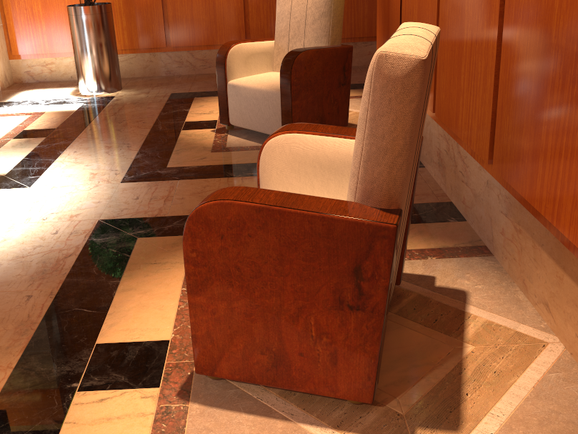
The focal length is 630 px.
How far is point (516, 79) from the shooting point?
2.11m

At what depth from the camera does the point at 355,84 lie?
562cm

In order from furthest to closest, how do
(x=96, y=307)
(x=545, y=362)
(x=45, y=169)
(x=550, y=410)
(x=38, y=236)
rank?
1. (x=45, y=169)
2. (x=38, y=236)
3. (x=96, y=307)
4. (x=545, y=362)
5. (x=550, y=410)

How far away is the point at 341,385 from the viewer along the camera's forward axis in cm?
172

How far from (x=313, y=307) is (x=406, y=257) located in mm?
999

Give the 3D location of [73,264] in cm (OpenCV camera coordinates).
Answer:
(-89, 19, 260)

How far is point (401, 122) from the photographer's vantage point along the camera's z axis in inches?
58.3

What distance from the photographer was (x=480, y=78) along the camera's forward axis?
2448 mm

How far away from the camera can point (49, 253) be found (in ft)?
8.86

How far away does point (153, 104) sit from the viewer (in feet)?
17.0

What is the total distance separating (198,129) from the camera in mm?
4423

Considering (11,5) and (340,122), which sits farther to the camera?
(11,5)

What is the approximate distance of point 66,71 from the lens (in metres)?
6.29

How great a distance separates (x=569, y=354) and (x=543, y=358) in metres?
0.08

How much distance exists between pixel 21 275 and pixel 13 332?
0.42 metres

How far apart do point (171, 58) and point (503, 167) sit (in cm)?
469

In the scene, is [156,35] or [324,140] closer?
[324,140]

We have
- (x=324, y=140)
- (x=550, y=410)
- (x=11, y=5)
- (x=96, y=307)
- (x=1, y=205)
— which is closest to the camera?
(x=550, y=410)

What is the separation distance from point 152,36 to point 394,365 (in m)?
5.07

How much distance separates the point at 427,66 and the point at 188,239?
75cm

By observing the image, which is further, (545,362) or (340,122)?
(340,122)

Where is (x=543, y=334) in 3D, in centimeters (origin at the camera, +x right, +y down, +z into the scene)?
(80, 37, 206)

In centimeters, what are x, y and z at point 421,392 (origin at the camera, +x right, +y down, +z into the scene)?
(37, 49, 183)
